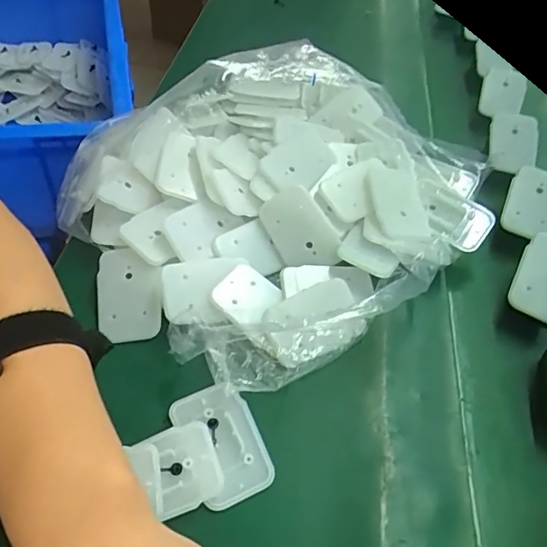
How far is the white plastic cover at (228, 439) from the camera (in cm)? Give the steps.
Edge pixels: (200, 391), (245, 499)
Physical size ≈ 6.8 cm
Size in pixels = √((245 - 200)² + (499 - 391)²) = 117 px
Focal length ≈ 490 px
Distance = focal length × physical size / size in pixels = 490 × 6.8 / 117 = 28.5 cm
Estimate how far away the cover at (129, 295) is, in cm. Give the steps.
Edge pixels: (129, 248), (129, 342)
Physical size ≈ 6.5 cm
Size in pixels = 342 - 248 = 94 px
Distance = focal length × physical size / size in pixels = 490 × 6.5 / 94 = 33.9 cm
